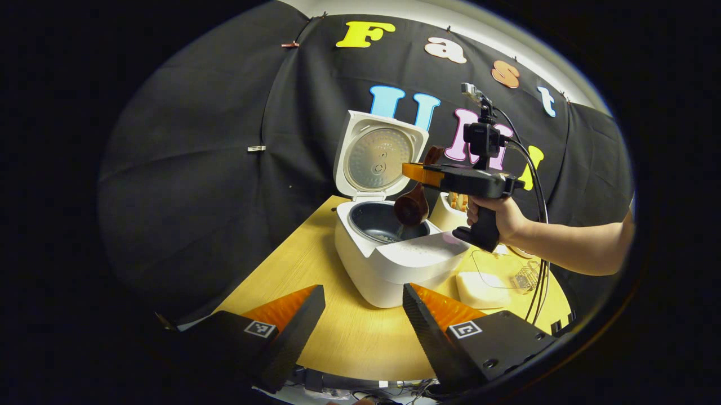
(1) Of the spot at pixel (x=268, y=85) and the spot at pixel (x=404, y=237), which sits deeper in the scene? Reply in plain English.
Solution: Of the spot at pixel (x=268, y=85) and the spot at pixel (x=404, y=237), the one sitting further away is the spot at pixel (x=268, y=85).
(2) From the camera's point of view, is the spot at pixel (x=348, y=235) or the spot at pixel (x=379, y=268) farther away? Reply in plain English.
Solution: Looking at the spot at pixel (x=379, y=268) and the spot at pixel (x=348, y=235), the one further back is the spot at pixel (x=348, y=235).
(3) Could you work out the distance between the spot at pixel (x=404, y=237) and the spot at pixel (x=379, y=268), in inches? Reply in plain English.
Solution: Taking depth into account, the spot at pixel (x=404, y=237) and the spot at pixel (x=379, y=268) are 9.8 in apart.
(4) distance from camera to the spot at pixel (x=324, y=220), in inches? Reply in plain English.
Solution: In camera coordinates, the spot at pixel (x=324, y=220) has a depth of 25.2 in.
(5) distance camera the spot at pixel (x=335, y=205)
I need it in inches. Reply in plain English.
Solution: The spot at pixel (x=335, y=205) sits 30.3 in from the camera.
